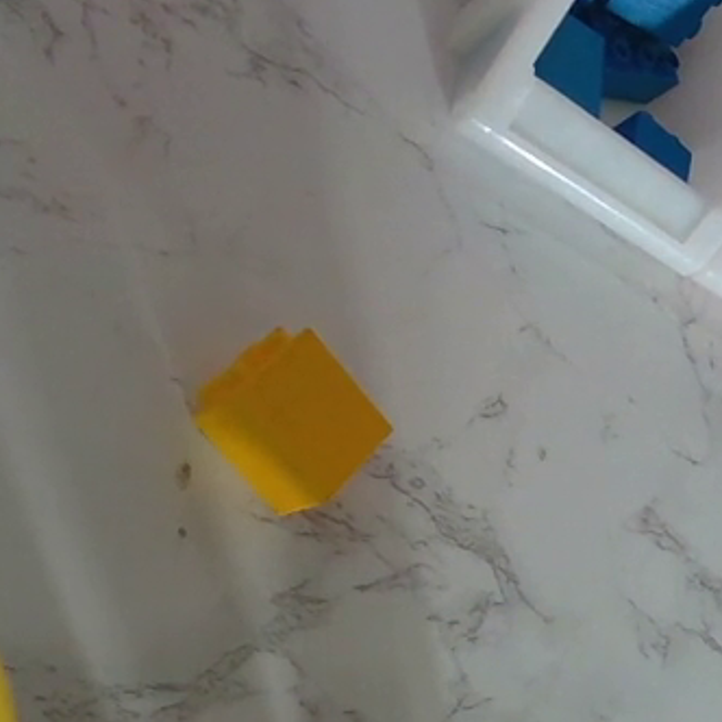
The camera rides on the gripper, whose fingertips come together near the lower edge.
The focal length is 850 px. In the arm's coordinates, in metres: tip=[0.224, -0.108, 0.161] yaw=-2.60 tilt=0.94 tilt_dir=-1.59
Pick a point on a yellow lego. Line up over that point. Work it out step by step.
Yellow lego: at (290, 418)
Spot straight below the gripper: (85, 652)
Offset right in the picture ≈ 0.039 m
Offset up in the picture ≈ 0.061 m
Picture right, in the arm's axes = (cos(yaw), sin(yaw)) = (cos(-2.60), sin(-2.60)) = (-0.857, -0.516)
Picture up, in the arm's axes = (-sin(yaw), cos(yaw)) = (0.516, -0.857)
Move = offset right × picture right + offset up × picture up = 0.039 × (-0.857, -0.516) + 0.061 × (0.516, -0.857) = (-0.002, -0.072) m
Target = tip + move = (0.224, -0.108) + (-0.002, -0.072) = (0.222, -0.180) m
Length of the move = √((-0.002)² + (-0.072)²) = 0.072 m
Lined up before moving (within 0.02 m)? 0.072 ≥ 0.02, so no
